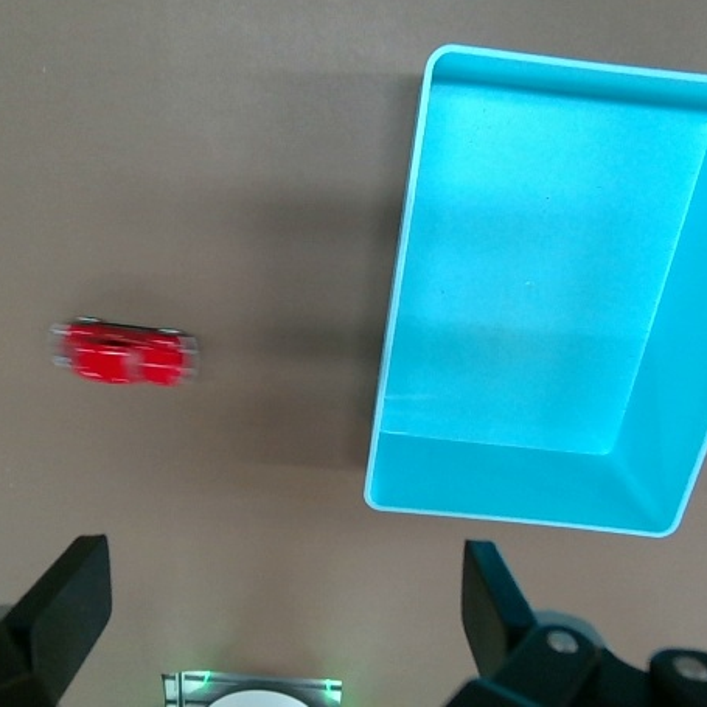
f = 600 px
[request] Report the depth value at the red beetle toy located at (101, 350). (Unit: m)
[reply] 0.498 m
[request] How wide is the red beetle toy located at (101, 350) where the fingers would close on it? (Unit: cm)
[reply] 4.9 cm
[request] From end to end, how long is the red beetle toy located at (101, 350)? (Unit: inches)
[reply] 4.9 in
